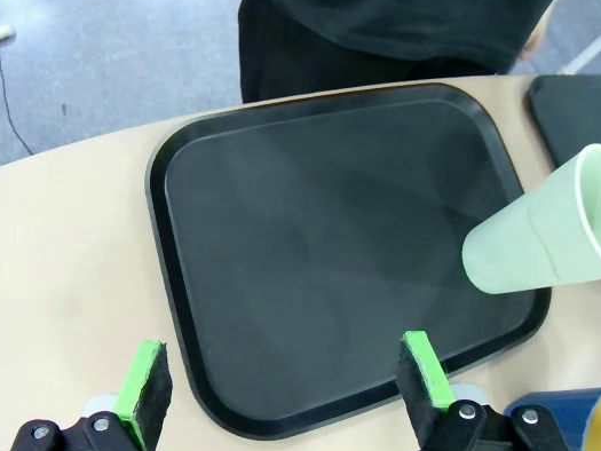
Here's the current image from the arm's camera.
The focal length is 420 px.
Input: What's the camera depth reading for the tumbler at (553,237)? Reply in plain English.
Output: The depth is 0.236 m.
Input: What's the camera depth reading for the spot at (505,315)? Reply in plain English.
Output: The depth is 0.354 m.
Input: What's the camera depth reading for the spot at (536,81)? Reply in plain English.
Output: The depth is 0.439 m.
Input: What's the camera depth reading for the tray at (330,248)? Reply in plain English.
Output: The depth is 0.340 m.
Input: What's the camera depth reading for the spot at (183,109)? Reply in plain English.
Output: The depth is 1.315 m.
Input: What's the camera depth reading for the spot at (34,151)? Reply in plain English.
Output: The depth is 1.187 m.
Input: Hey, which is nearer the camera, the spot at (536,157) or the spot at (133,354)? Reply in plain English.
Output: Going with the spot at (133,354).
